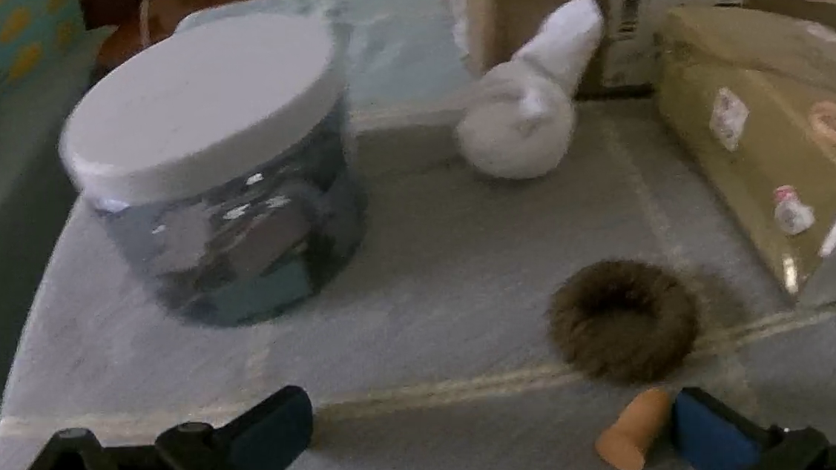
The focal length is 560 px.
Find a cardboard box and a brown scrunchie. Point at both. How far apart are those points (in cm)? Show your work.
Cardboard box: pixel (801, 133), depth: about 15.6 cm
Brown scrunchie: pixel (619, 320), depth: about 17.2 cm
Gap in the image plane: about 8.5 cm
Depth gap = 17.2 - 15.6 = 1.6 cm
Total distance = sqrt(gap in the image plane^2 + depth gap^2) = sqrt(8.5^2 + 1.6^2) = 8.6 cm
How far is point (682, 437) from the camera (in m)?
0.13
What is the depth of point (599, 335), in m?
0.16
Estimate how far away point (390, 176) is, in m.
0.23
